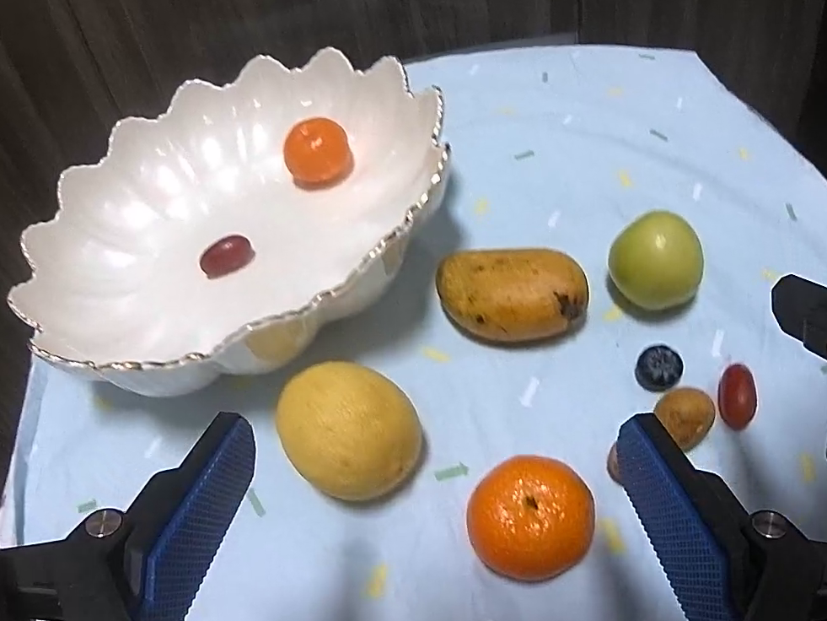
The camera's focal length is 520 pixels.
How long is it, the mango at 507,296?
Around 71mm.

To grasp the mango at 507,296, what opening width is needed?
Around 44mm.

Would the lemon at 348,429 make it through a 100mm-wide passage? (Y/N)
Y.

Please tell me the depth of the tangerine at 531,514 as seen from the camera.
Around 159mm.

